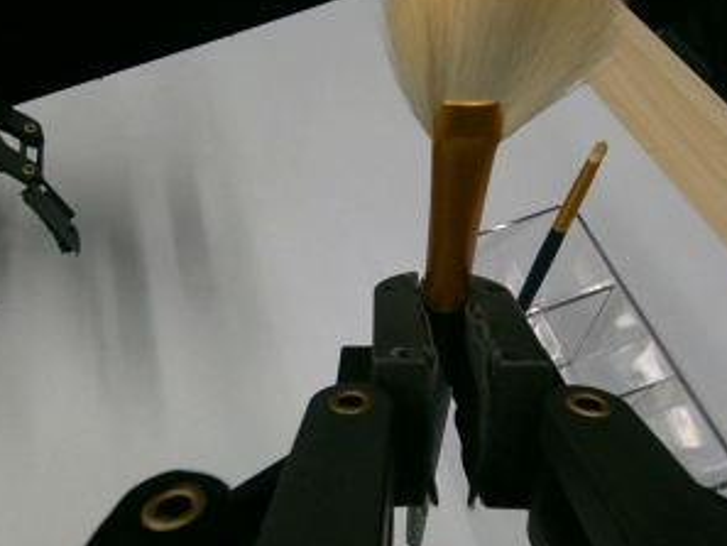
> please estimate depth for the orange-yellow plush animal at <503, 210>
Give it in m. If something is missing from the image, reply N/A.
N/A
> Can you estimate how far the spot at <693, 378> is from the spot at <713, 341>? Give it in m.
0.027 m.
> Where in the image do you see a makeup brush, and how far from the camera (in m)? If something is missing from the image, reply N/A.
<461, 192>, 0.083 m
